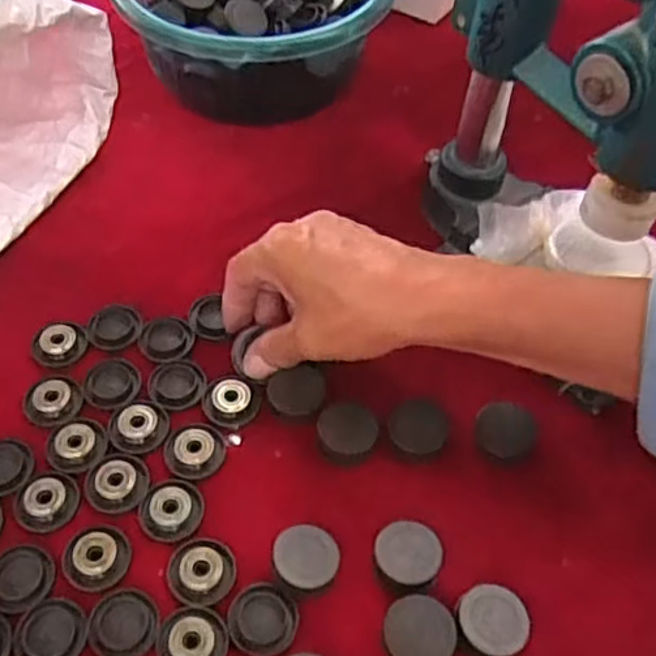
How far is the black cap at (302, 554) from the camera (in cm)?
37.1
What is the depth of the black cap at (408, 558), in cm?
37.2
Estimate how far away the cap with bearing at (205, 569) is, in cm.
37.2
